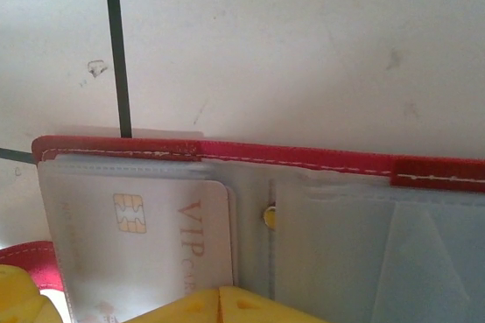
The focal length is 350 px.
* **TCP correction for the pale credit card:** Left by 1.6 cm / up by 1.7 cm
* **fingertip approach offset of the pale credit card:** 0.8 cm
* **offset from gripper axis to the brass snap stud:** Right by 1.1 cm / up by 2.8 cm
